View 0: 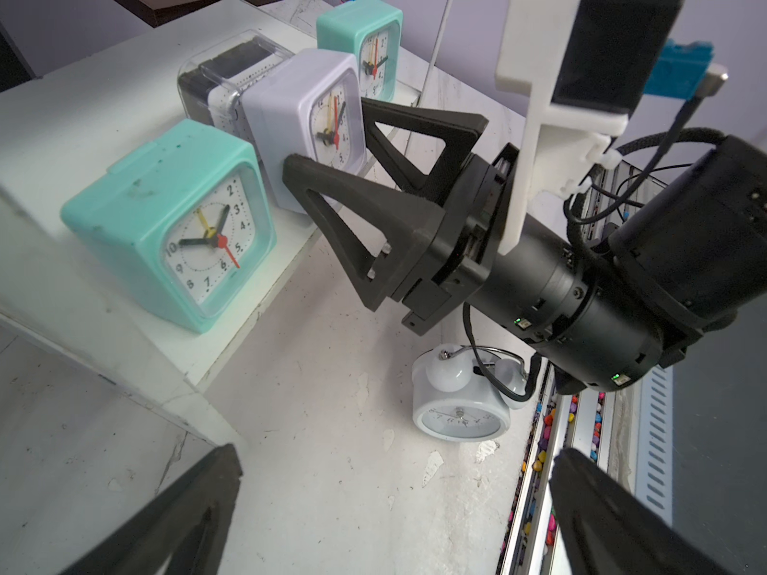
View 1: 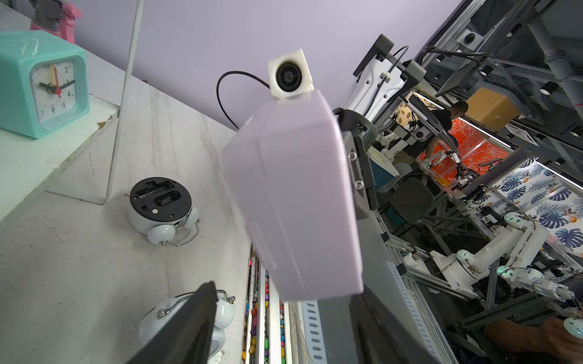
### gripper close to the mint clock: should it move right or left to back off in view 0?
right

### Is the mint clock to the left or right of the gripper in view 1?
left

